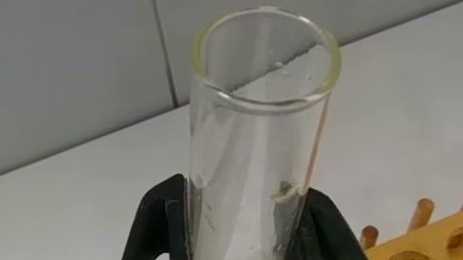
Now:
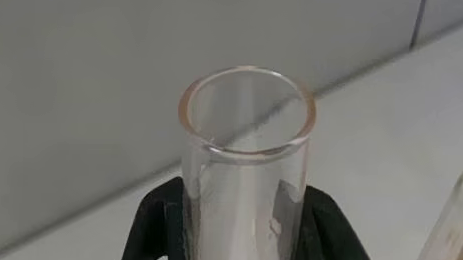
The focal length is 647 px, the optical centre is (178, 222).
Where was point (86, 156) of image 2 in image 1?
out of view
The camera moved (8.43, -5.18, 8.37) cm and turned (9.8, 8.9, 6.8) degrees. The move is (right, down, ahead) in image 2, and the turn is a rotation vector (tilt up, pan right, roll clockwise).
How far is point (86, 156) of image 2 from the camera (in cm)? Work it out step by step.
In image 1: out of view, so can't triangulate
Depth by eye: about 37.1 cm
